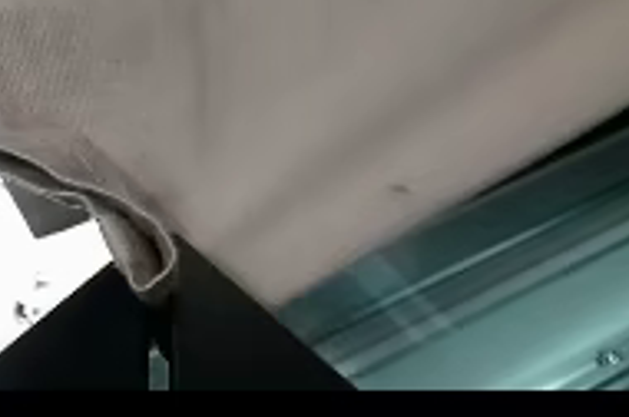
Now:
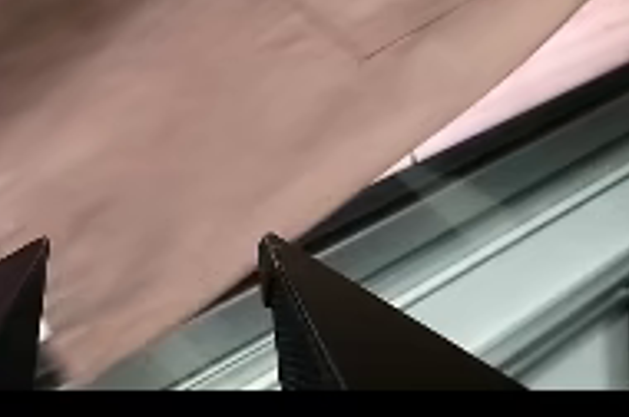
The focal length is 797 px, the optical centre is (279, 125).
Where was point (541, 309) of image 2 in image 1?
out of view
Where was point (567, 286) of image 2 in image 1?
out of view
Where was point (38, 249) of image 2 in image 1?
on the gripper
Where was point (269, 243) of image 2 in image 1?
on the gripper
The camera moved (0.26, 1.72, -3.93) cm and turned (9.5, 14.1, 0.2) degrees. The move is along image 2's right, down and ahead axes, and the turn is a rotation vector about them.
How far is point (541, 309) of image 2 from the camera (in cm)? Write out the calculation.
Match in image 1: out of view, so can't triangulate
Depth by eye ~ 41.8 cm
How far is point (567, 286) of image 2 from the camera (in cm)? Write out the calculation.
Match in image 1: out of view, so can't triangulate
Depth by eye ~ 42.4 cm
